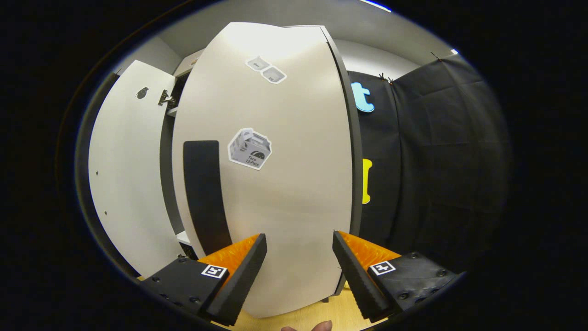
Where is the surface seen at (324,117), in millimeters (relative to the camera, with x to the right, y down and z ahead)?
(49, -97, 226)

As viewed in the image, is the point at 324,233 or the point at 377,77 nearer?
the point at 324,233

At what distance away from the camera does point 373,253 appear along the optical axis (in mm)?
87

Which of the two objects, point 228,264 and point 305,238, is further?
point 305,238

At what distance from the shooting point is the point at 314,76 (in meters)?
0.220

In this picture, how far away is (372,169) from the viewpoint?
888 millimetres

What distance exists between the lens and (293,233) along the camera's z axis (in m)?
0.229

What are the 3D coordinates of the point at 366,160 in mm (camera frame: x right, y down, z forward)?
(469, -66, 879)

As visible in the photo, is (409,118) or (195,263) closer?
(195,263)

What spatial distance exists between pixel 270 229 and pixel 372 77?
1444 mm

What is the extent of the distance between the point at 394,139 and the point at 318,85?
3.264 ft

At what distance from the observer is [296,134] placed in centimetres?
21.9

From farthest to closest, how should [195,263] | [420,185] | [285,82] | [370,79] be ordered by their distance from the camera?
[370,79], [420,185], [285,82], [195,263]

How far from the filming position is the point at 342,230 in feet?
0.799

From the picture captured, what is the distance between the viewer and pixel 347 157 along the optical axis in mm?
237

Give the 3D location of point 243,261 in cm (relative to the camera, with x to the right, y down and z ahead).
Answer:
(-4.0, 8.1, 8.7)

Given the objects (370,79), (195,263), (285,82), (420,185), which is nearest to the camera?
(195,263)

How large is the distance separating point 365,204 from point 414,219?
41.5 centimetres

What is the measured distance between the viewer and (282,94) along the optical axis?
21.0 cm

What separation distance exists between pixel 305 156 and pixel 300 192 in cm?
6.5

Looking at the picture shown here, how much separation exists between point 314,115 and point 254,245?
0.726ft

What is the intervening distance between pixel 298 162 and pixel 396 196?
3.517 feet

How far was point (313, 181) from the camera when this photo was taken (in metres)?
0.230
